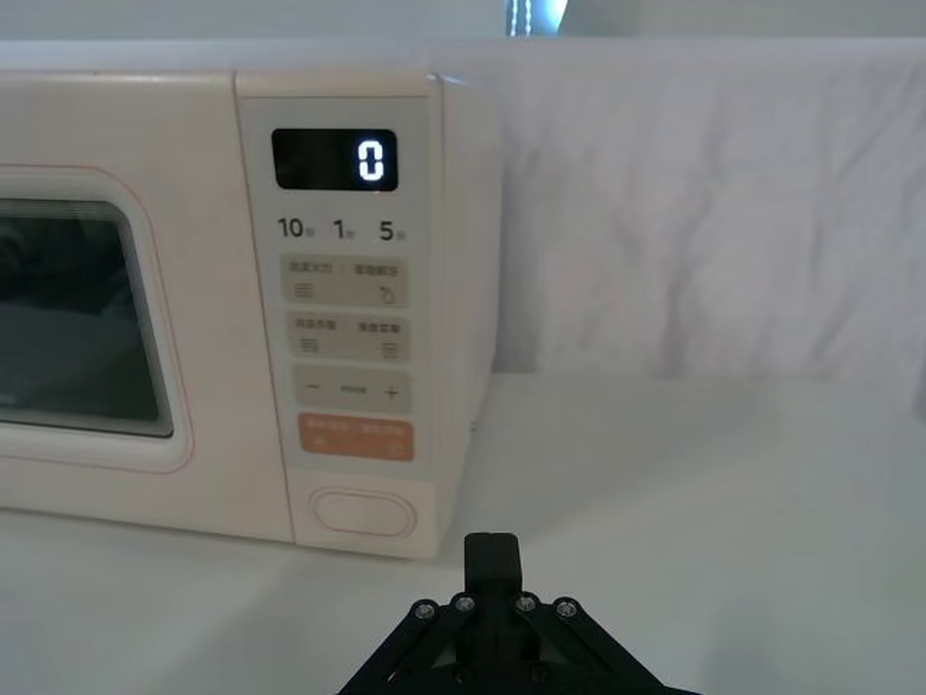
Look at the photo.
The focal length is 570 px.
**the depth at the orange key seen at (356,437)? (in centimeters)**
Its depth is about 28.9 cm.

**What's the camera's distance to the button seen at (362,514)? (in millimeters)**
The button seen at (362,514) sits about 310 mm away.

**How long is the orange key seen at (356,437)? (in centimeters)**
Around 5.8 cm, longest side.

